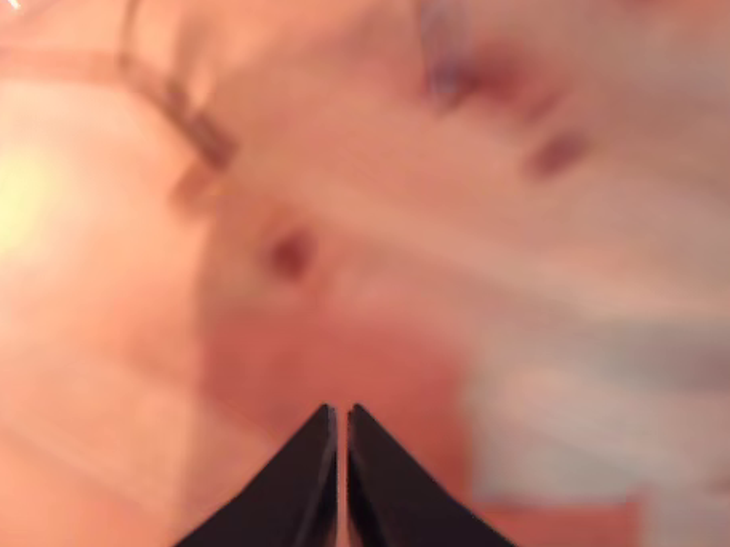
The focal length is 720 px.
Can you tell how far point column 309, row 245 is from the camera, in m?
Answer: 0.286 meters
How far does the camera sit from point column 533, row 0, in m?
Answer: 0.292 meters
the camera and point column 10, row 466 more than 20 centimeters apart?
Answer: yes
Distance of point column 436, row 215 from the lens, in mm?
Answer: 281 millimeters
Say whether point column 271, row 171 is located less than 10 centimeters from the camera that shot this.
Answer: no
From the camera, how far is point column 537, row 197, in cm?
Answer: 27.7 centimeters
